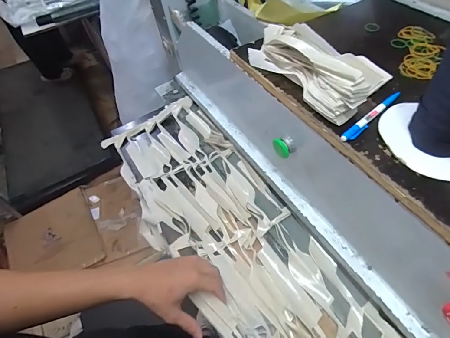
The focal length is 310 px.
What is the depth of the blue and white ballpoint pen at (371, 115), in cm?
42.6
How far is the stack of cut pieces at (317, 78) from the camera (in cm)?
47.8
